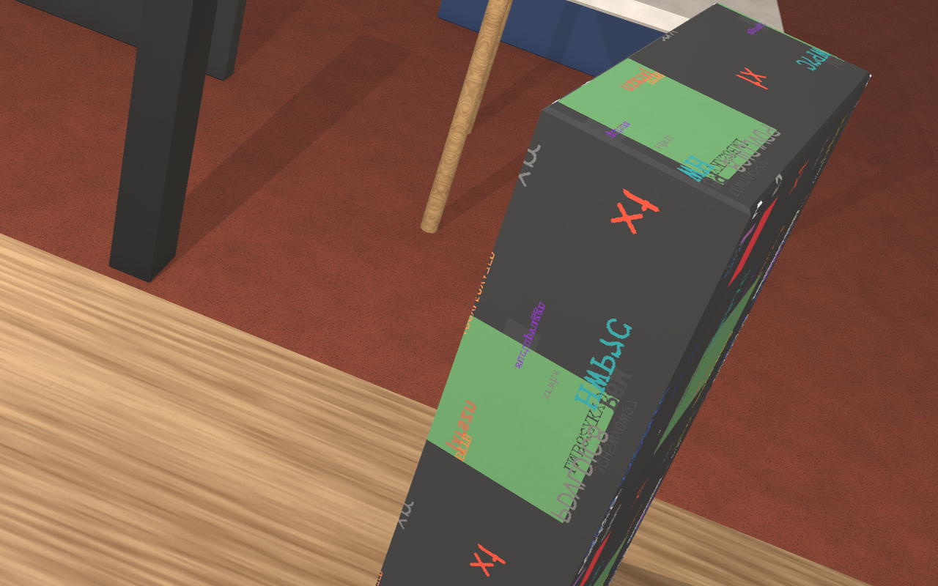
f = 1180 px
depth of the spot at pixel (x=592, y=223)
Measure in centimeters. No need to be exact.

about 20 cm

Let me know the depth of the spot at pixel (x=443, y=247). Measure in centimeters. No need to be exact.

about 186 cm

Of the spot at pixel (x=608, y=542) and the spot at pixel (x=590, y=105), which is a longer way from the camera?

the spot at pixel (x=608, y=542)

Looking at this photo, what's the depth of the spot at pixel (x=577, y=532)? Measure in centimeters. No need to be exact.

about 23 cm

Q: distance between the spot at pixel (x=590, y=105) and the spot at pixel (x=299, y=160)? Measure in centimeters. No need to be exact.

about 178 cm

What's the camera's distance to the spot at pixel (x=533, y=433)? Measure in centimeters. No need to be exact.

about 22 cm

